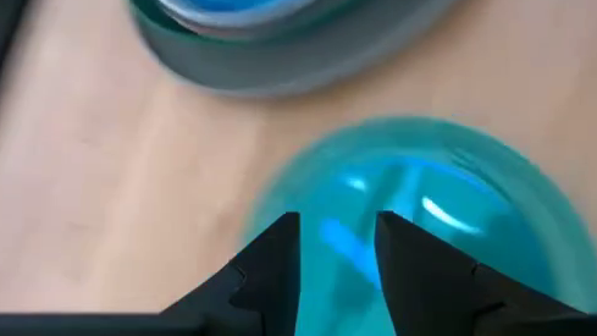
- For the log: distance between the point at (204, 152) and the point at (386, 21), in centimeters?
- About 13.2 cm apart.
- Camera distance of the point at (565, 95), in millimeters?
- That's 165 mm.
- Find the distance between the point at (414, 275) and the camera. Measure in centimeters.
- That's 7.6 cm.
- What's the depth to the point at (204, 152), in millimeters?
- The camera is 249 mm from the point at (204, 152).
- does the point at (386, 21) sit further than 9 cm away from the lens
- Yes.
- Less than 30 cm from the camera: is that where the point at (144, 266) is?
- Yes.
